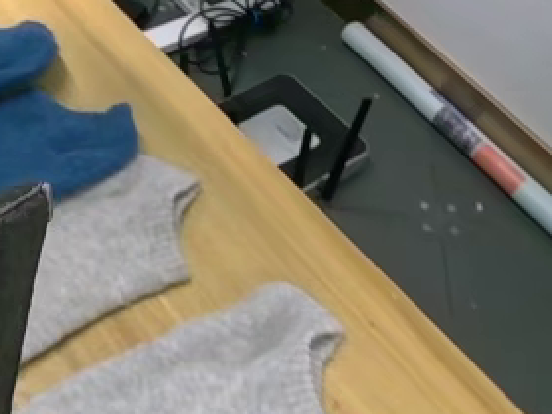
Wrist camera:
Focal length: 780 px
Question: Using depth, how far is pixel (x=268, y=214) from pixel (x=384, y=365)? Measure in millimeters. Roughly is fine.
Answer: 101 millimetres

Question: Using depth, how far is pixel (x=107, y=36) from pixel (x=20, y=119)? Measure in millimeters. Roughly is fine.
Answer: 93 millimetres

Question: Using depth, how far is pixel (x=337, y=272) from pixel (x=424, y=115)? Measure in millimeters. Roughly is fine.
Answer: 1014 millimetres

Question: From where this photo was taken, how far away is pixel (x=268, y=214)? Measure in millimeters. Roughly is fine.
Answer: 415 millimetres

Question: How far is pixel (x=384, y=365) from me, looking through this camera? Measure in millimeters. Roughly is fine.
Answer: 365 millimetres

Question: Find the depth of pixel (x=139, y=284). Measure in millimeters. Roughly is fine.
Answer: 381 millimetres

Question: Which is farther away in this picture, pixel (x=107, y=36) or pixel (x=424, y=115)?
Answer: pixel (x=424, y=115)

